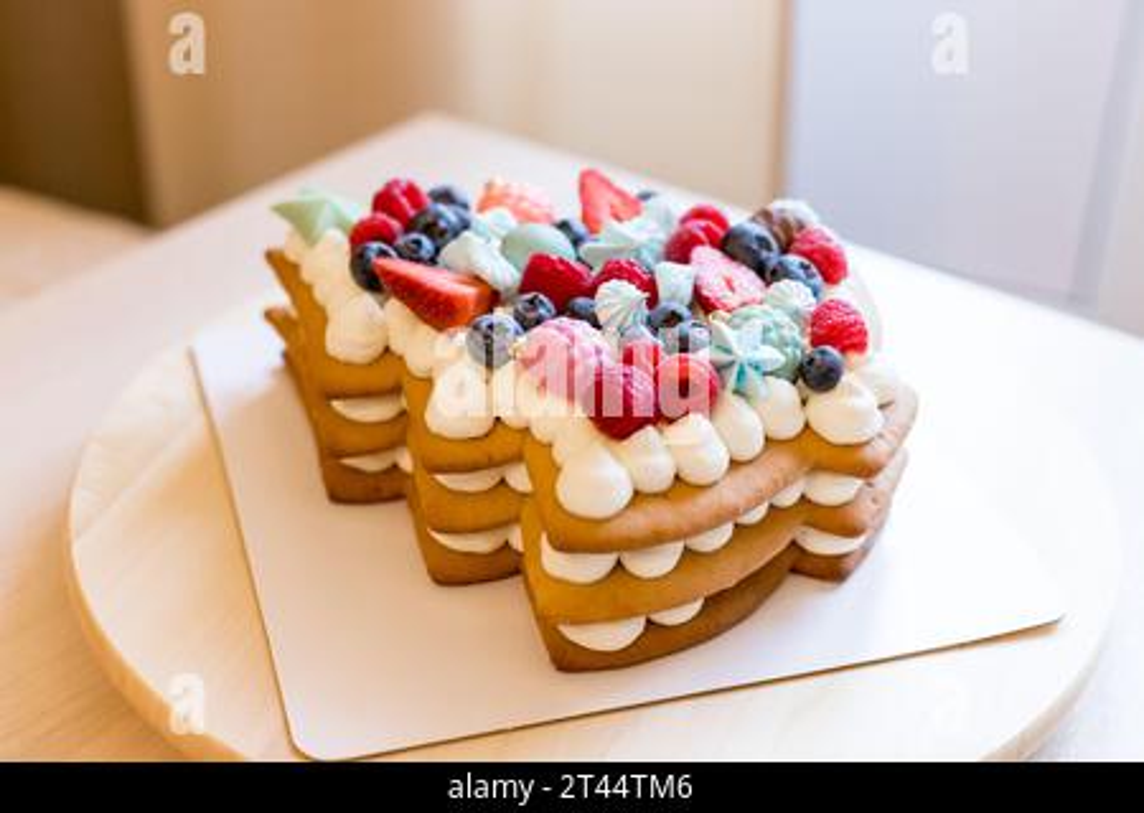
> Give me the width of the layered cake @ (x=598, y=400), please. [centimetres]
Around 18.9 centimetres across.
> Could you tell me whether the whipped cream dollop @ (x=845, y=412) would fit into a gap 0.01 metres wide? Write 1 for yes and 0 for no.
0
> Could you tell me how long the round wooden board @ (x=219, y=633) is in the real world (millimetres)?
close to 286 millimetres
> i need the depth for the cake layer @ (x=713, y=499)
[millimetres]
The cake layer @ (x=713, y=499) sits about 663 millimetres away.
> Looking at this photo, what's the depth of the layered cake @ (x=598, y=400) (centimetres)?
It's roughly 66.7 centimetres from the lens.
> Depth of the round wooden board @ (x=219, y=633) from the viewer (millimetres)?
Somewhere near 686 millimetres.
